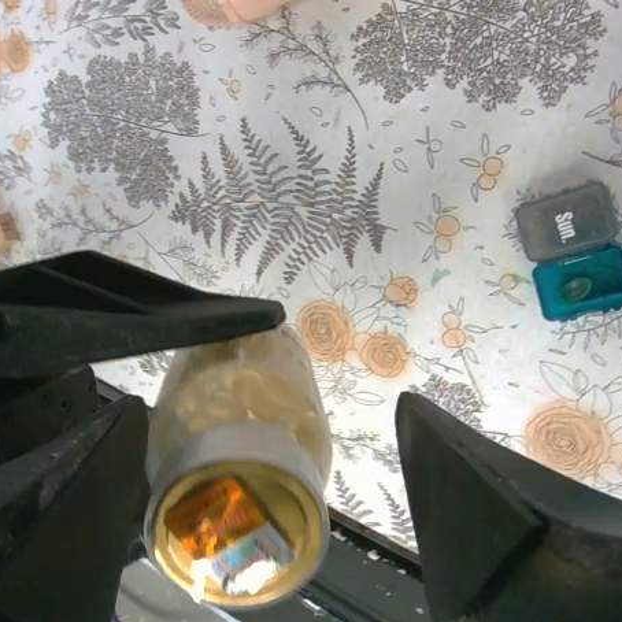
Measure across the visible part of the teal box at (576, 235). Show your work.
Actual size ≈ 5.7 cm
Opposite edges: (563, 192), (599, 311)
Size in the image = √((599 - 563)² + (311 - 192)²) = 124 px
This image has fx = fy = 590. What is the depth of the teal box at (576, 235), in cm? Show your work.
Distance = focal length × actual size / size in the image = 590 × 5.7 / 124 = 27.1 cm
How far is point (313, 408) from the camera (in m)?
0.148
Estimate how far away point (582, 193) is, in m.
0.257
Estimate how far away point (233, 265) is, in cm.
39.1
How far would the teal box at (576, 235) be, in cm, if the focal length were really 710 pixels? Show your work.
Distance = focal length × actual size / size in the image = 710 × 5.7 / 124 = 32.6 cm
